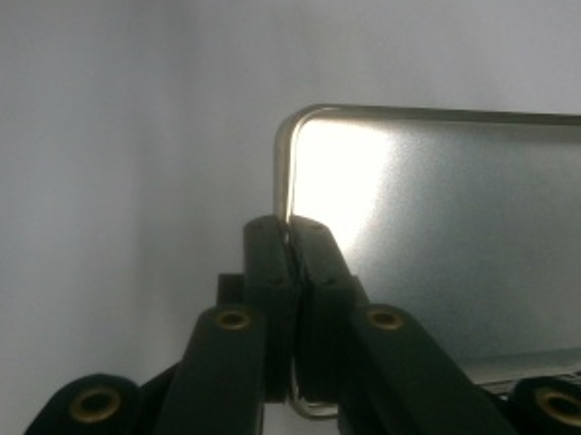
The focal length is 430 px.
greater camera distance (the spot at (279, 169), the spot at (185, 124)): spot at (185, 124)
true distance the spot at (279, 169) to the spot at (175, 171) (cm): 10.5
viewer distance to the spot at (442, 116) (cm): 9.9
